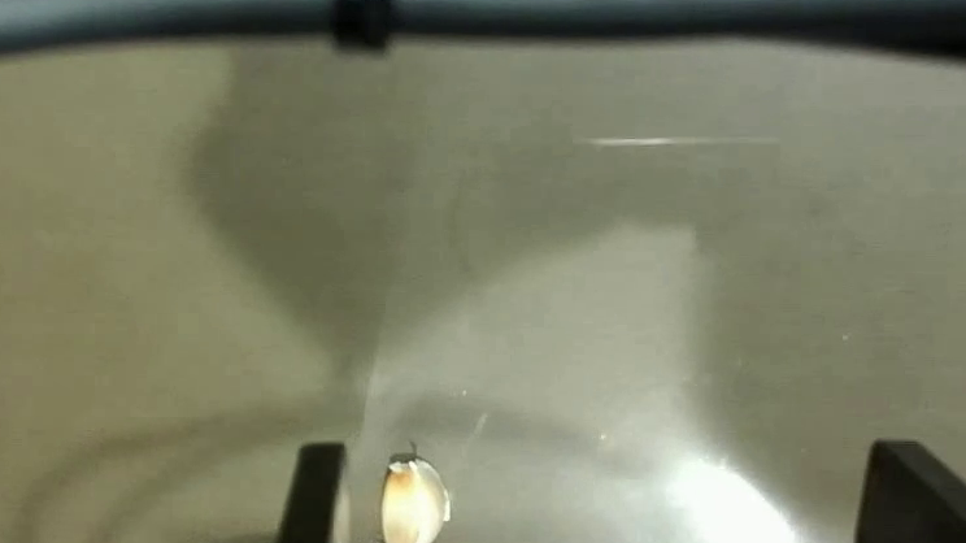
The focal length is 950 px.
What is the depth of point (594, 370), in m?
0.280
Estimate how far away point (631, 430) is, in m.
0.281
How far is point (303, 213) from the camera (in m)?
0.286
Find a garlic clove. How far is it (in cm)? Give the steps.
Pixel: (414, 508)
Edge pixels: (381, 500), (450, 513)
Size in pixels = sqrt((450 - 381)^2 + (513 - 500)^2) = 70 px
Physical size ≈ 2.2 cm
Distance = focal length * physical size / size in pixels = 950 * 2.2 / 70 = 29.9 cm
